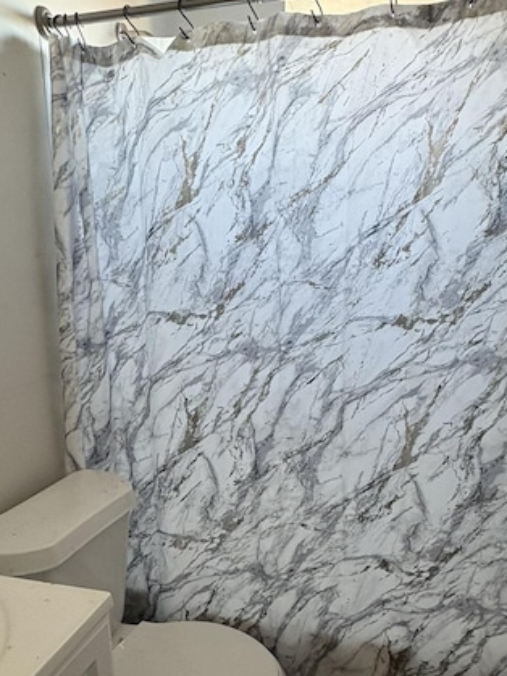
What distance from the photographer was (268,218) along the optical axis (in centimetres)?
145

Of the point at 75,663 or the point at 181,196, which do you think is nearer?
the point at 75,663

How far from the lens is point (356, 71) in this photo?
4.52 ft

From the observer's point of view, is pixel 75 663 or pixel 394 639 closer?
pixel 75 663

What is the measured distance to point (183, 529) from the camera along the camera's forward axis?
5.21ft

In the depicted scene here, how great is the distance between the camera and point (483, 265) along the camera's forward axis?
1.30 meters

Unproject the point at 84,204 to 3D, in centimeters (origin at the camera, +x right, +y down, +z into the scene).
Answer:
(-41, -31, 155)

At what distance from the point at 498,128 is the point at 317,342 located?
1.86 feet

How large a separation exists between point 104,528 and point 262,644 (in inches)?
21.8

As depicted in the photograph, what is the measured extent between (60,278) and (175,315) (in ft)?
0.96

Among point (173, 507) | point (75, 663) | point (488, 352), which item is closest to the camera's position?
point (75, 663)

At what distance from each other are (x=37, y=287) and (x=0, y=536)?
2.03ft

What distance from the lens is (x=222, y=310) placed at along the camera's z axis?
1.49 metres

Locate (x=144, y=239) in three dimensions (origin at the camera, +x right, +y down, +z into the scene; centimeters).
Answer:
(-27, -23, 154)

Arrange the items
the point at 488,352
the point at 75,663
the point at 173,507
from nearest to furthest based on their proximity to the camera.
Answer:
the point at 75,663 < the point at 488,352 < the point at 173,507

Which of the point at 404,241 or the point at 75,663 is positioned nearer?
the point at 75,663

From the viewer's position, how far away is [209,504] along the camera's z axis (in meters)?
1.56

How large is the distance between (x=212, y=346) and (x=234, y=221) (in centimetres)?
30

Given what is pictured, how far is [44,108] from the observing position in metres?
1.58

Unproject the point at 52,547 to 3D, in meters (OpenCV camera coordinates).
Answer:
(-0.42, 0.44, 1.19)

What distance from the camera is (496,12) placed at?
1.29m

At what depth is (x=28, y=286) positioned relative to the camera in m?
1.50

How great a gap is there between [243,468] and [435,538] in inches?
20.0
